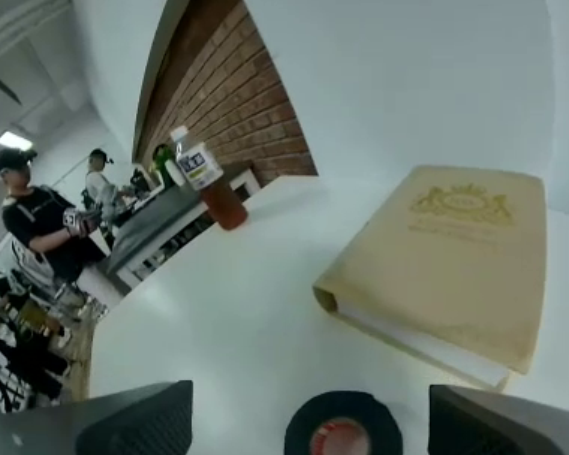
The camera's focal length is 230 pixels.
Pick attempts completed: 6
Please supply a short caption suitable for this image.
Book, tape and bottle on a white table
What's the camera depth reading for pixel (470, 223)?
185 millimeters
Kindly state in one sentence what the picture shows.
The picture shows a white tabletop with a tan book, a roll of black tape and a bottle of reddish-brown liquid, viewed from a gripper's camera while people stand in the background.
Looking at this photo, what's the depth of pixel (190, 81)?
1002 millimeters
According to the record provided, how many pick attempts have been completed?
6 pick attempts
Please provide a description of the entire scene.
A white table holds a tan book with a gold emblem, a roll of black tape and a bottle containing reddish-brown liquid, with the gripper's dark fingers visible at the lower edge. In the background, people stand near another table in a room with white walls and a section of brickwork.
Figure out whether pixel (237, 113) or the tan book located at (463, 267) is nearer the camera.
The tan book located at (463, 267)
